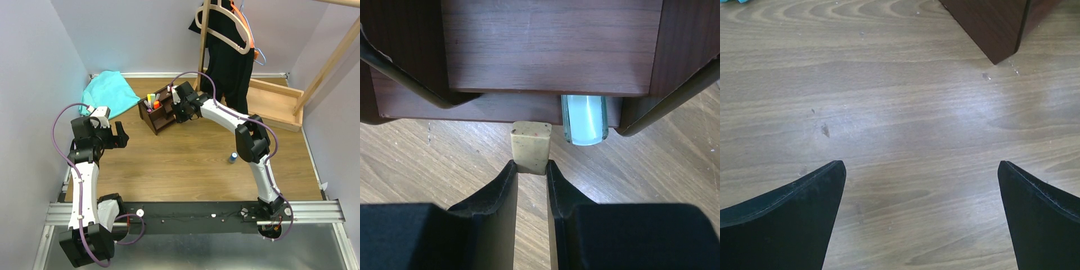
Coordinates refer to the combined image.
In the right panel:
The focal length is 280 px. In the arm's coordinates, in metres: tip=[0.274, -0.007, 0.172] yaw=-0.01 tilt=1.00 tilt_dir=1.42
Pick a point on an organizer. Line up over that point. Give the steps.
Organizer: pixel (986, 3)
Where the gripper would land: (895, 165)
Gap right in the picture ≈ 0.079 m
Gap up in the picture ≈ 0.155 m
Picture right, in the arm's axes = (cos(yaw), sin(yaw)) = (cos(-0.01), sin(-0.01)) = (1.000, -0.010)
Picture up, in the arm's axes = (-sin(yaw), cos(yaw)) = (0.010, 1.000)
Move = gap right · picture right + gap up · picture up = 0.079 · (1.000, -0.010) + 0.155 · (0.010, 1.000) = (0.081, 0.154) m
Goal = tip + move = (0.274, -0.007) + (0.081, 0.154) = (0.355, 0.147) m
Distance to move = √(0.081² + 0.154²) = 0.174 m
Lined up before moving (within 0.02 m)? 0.174 ≥ 0.02, so no
